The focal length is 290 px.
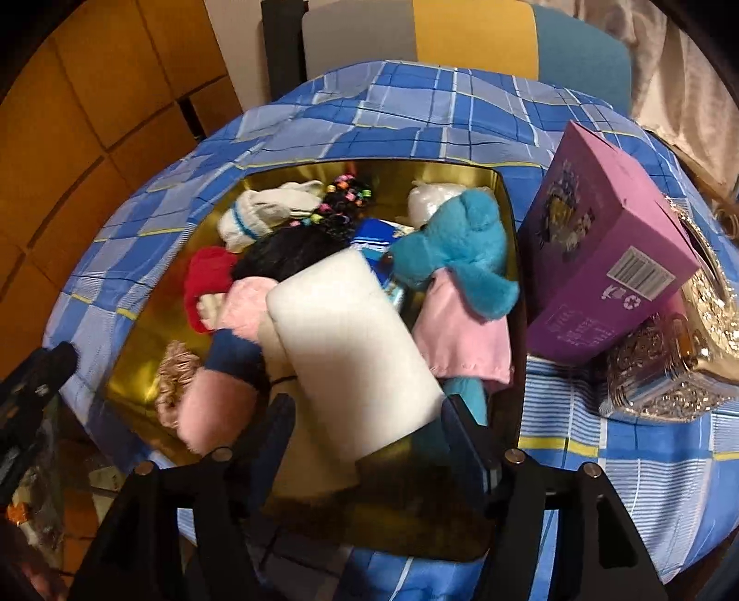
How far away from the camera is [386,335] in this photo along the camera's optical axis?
12.8 cm

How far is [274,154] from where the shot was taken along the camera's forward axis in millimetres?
397

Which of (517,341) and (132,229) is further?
(132,229)

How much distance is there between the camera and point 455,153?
0.318 m

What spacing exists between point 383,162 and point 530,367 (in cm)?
21.7

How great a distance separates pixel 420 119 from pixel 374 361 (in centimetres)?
50.5

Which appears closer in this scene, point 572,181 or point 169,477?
point 169,477

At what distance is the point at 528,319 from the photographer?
0.477ft

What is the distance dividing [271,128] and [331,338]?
0.613m

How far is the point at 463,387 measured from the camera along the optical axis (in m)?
0.124

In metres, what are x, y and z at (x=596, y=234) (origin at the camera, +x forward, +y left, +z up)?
(0.083, -0.093, 0.036)

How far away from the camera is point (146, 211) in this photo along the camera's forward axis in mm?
429

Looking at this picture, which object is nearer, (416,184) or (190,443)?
(190,443)

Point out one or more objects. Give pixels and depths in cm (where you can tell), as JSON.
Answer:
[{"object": "red fuzzy sock", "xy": [208, 278], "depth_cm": 20.8}, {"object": "teal band", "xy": [240, 222]}, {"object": "white sponge block", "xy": [351, 352], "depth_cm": 12.6}, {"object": "gold tray", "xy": [148, 370], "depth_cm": 19.5}, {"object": "navy cuff", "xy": [227, 361], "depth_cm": 16.3}, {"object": "purple carton", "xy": [605, 273], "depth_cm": 8.9}]

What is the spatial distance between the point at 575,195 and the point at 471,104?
49.1 cm

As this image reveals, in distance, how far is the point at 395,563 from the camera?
118 millimetres

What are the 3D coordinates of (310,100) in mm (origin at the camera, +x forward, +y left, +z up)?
(539, 144, 554)

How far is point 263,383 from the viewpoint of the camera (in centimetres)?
17.4
